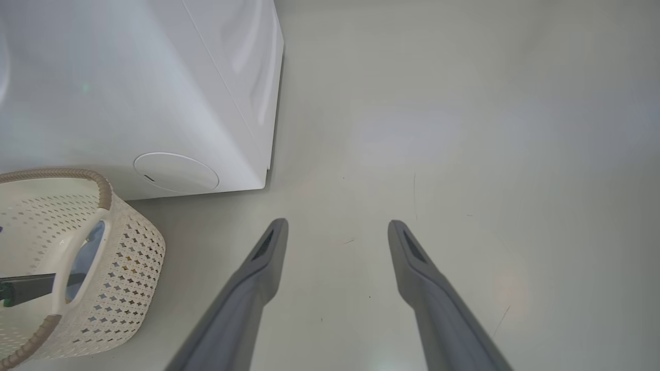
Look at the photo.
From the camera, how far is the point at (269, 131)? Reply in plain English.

The point at (269, 131) is at a depth of 41.9 centimetres.

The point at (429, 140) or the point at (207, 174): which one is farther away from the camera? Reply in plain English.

Comparing how far the point at (429, 140) and the point at (207, 174) are from the camera, the farther is the point at (429, 140).

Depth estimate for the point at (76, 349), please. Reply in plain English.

The point at (76, 349) appears at a camera distance of 24.3 centimetres.

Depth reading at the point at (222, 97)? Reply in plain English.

From where the picture was taken, the point at (222, 97) is about 27.0 centimetres away.

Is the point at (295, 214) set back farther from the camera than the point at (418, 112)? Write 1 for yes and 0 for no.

0

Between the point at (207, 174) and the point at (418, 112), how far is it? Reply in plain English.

distance from the point at (418, 112) to the point at (207, 174) is roughly 35.6 centimetres

